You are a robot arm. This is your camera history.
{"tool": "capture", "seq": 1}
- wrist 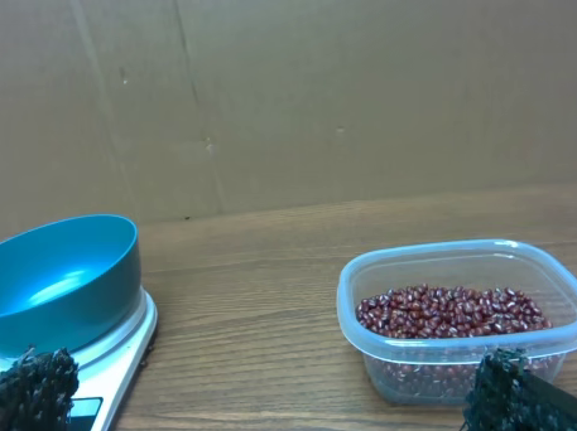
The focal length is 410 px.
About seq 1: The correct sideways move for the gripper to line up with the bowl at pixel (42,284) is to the left.
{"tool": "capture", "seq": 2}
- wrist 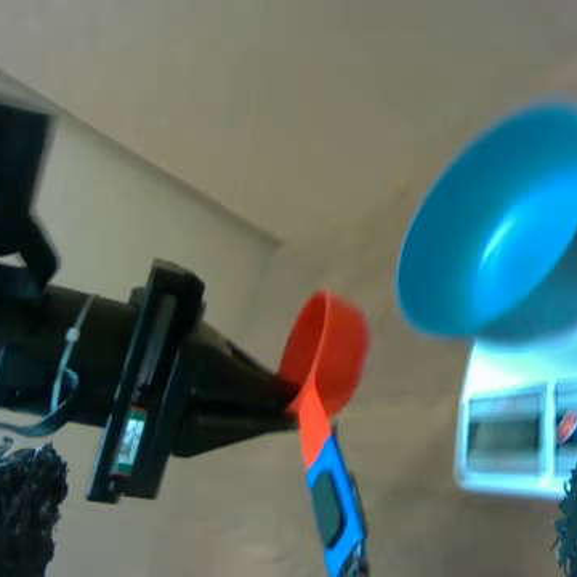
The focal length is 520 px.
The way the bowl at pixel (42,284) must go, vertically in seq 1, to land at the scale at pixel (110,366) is down.
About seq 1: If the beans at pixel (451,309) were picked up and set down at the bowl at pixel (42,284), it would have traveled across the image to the left.
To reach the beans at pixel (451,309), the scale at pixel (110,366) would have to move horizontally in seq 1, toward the right.
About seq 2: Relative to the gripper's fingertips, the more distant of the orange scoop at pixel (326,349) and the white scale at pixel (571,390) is the white scale.
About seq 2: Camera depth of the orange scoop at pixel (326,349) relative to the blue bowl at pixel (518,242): closer.
